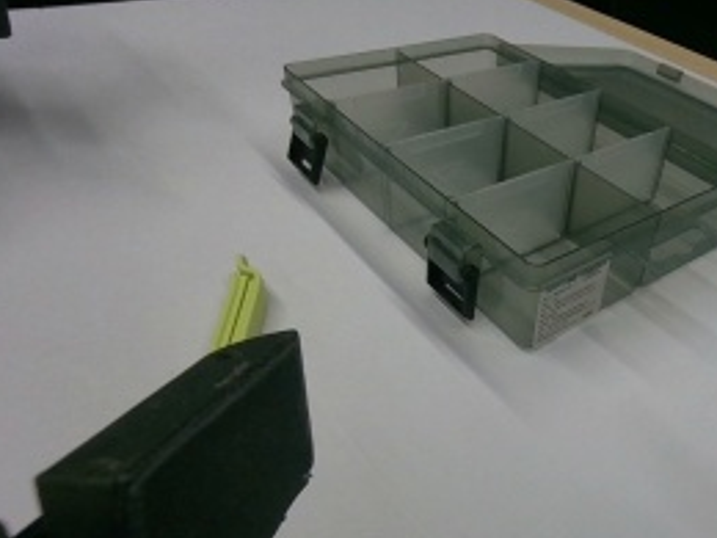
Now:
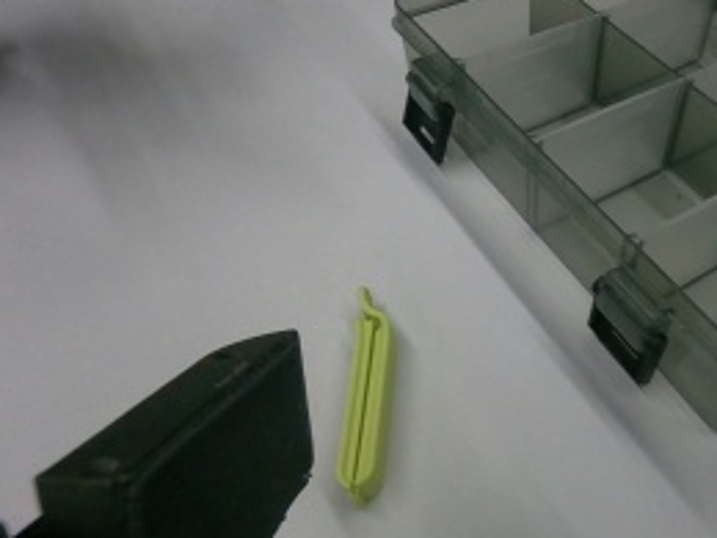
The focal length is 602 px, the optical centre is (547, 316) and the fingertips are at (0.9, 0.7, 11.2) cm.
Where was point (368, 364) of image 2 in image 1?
[239, 305]
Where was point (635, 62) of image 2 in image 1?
[472, 110]
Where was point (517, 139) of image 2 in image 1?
[372, 148]
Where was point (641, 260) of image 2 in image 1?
[459, 215]
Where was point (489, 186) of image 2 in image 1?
[358, 203]
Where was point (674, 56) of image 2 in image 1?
[503, 108]
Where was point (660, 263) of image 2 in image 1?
[471, 213]
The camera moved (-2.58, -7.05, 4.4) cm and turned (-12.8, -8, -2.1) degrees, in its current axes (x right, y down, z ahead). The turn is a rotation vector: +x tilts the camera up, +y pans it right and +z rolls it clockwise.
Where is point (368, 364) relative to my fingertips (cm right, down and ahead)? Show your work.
Same point in image 1: (239, 305)
Lens distortion: small
Without the rotation = (239, 305) rotated by (12.8, 8, 2.1) degrees = (334, 163)
Parallax in y = 163 - 364 = -201 px
Pixels from centre = 163 - 316 = -153 px
Depth = (focal length × move down - pixels from centre × move ahead) / parallax = (602 × (-7.05) - (-153) × 4.4) / (-201) = (-4244.1 - (-673.2)) / (-201) = -3570.9 / (-201) = 17.8 cm
Right of the camera = (x - centre x) × depth / focal length = (368 - 547) × 17.8 / 602 = -5.3 cm
Down from the camera = (y - centre y) × depth / focal length = (364 - 316) × 17.8 / 602 = 1.4 cm
From the fingertips = (right, down, depth) - fingertips = (-5.3, 1.4, 17.8) - (0.9, 0.7, 11.2) = (-6.2, 0.7, 6.6) cm
Between the fingers? no
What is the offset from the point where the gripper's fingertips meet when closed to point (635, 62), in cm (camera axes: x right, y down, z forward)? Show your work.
Same point in image 1: (472, 110)
Lens distortion: small
Without the rotation = (472, 110) rotated by (12.8, 8, 2.1) degrees = (564, -55)
Parallax in y = -55 - 62 = -117 px
Pixels from centre = -55 - 316 = -371 px
Depth = (focal length × move down - pixels from centre × move ahead) / parallax = (602 × (-7.05) - (-371) × 4.4) / (-117) = (-4244.1 - (-1632.4)) / (-117) = -2611.7 / (-117) = 22.3 cm
Right of the camera = (x - centre x) × depth / focal length = (635 - 547) × 22.3 / 602 = 3.3 cm
Down from the camera = (y - centre y) × depth / focal length = (62 - 316) × 22.3 / 602 = -9.4 cm
From the fingertips = (right, down, depth) - fingertips = (3.3, -9.4, 22.3) - (0.9, 0.7, 11.2) = (2.4, -10.1, 11.1) cm
Between the fingers? no
